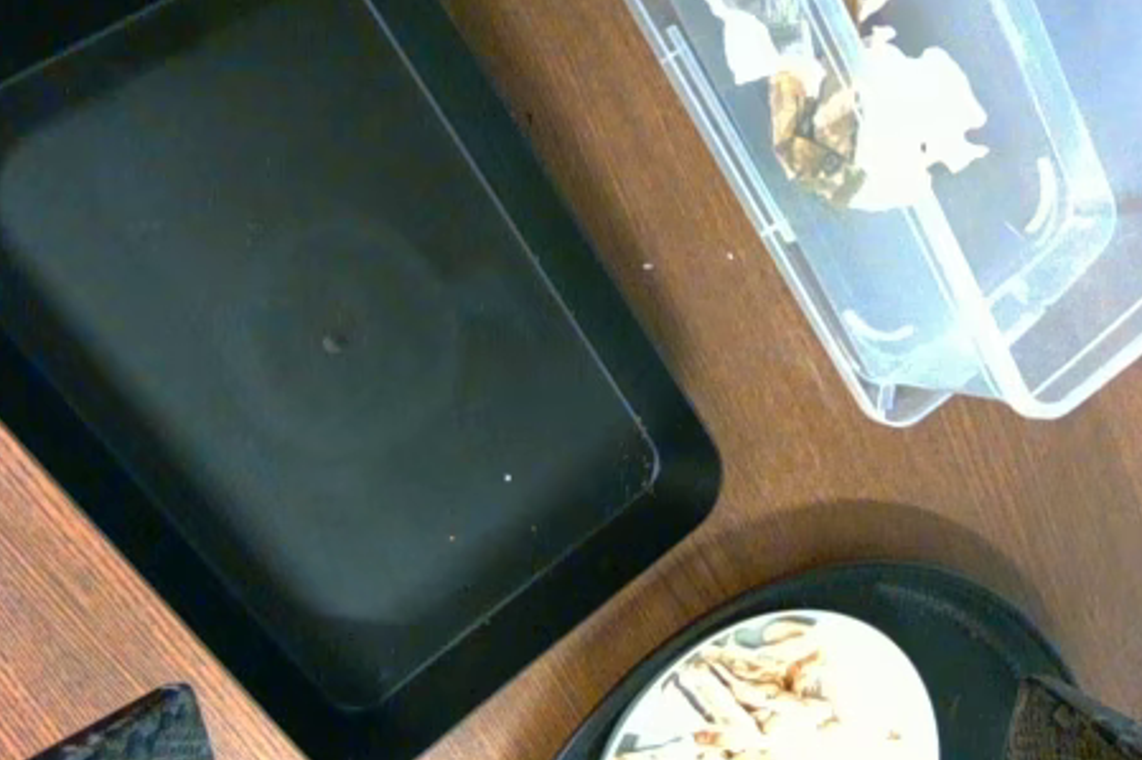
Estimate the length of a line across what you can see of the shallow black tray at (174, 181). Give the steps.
Real span ~ 19.2 cm
Opposite edges: (53, 472), (486, 87)
Span in pixels = sqrt((486 - 53)**2 + (472 - 87)**2) = 579 px
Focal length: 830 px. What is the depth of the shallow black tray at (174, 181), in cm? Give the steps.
Depth = focal length * real span / span in pixels = 830 * 19.2 / 579 = 27.5 cm
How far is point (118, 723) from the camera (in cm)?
8.0
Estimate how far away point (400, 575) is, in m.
0.321
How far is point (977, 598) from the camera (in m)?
0.418
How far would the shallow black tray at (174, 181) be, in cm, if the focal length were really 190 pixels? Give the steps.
Depth = focal length * real span / span in pixels = 190 * 19.2 / 579 = 6.3 cm
